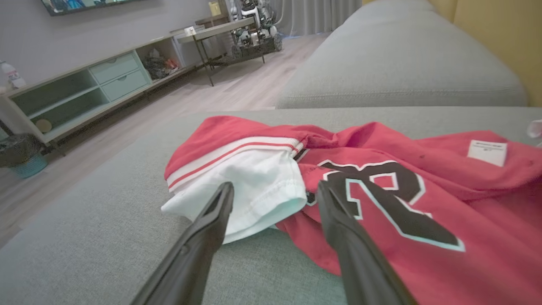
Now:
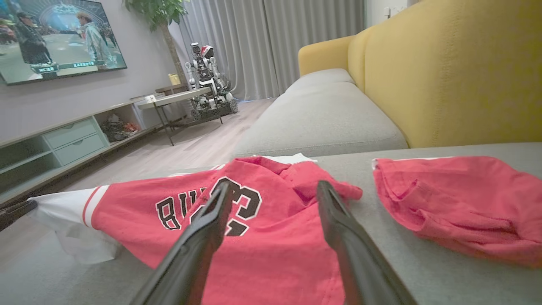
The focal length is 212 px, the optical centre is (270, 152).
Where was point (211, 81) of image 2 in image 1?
[255, 11]
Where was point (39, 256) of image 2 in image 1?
[72, 198]
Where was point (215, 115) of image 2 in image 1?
[257, 53]
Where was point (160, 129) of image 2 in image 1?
[200, 68]
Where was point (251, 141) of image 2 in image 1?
[305, 82]
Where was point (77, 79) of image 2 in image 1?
[116, 9]
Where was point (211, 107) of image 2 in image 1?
[253, 43]
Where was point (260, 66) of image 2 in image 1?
out of view
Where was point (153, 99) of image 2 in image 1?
[193, 31]
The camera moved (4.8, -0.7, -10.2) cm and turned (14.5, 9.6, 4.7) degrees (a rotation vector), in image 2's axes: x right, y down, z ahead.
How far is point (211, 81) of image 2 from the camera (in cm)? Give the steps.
Same point in image 1: (255, 11)
Lens distortion: small
With the camera's turn undone = (255, 11) rotated by (-14.5, -9.6, -4.7) degrees = (214, 79)
Disparity in x = 214 - 211 = 3 px, too small to triangulate
Depth by eye ≈ 263.5 cm
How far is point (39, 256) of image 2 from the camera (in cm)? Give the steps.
Same point in image 1: (72, 198)
Lens distortion: too large to triangulate
Depth by eye ≈ 34.0 cm
